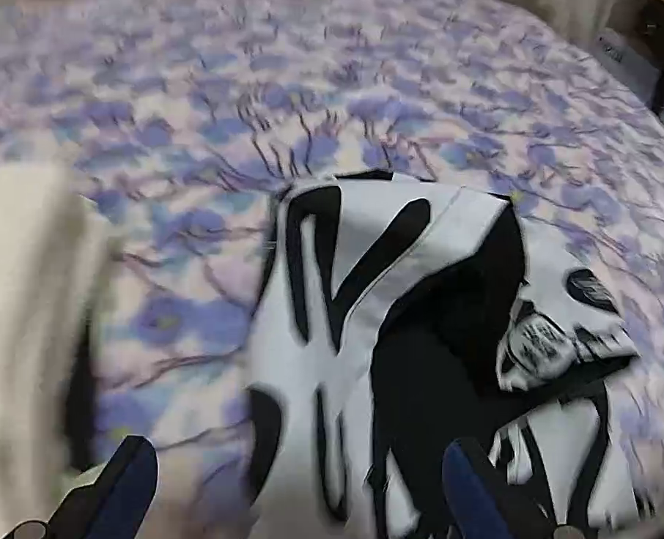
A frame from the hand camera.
Who is nearer to the camera, point 589,450 or point 635,52? -> point 589,450
What depth does the camera see point 319,111 at? -> 43.4 cm
How far away does point 643,116 sit from the point where this was shot? -> 60.5 cm
What's the distance from my viewpoint to point 12,344? -> 17.0 cm
